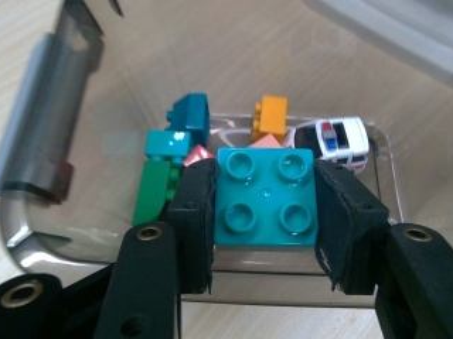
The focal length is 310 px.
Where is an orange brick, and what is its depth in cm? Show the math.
Location: (271, 116)
Edges: (252, 118), (285, 119)
Size in the image = sqrt((285 - 252)^2 + (119 - 118)^2) = 33 px
Physical size ≈ 2.7 cm
Distance from the camera = focal length * physical size / size in the image = 310 * 2.7 / 33 = 25.4 cm
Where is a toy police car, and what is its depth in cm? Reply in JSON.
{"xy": [337, 141], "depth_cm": 21.7}
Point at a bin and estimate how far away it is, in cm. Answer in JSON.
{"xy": [37, 141], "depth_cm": 12.4}
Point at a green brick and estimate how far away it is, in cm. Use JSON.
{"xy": [153, 191], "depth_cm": 20.9}
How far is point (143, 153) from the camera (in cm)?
22.6
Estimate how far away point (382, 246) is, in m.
0.07
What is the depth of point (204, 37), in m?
0.30
